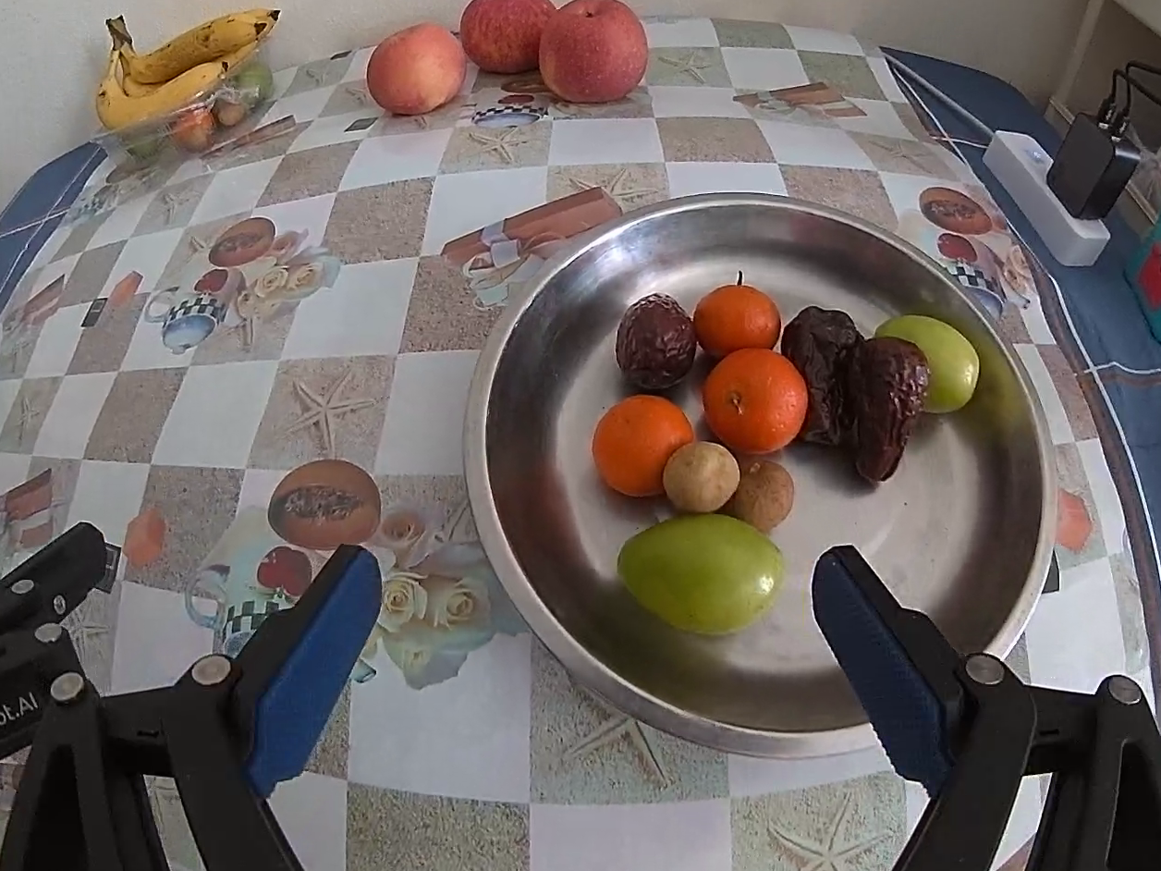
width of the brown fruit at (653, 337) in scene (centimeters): 3.2
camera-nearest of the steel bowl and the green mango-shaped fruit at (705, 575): green mango-shaped fruit
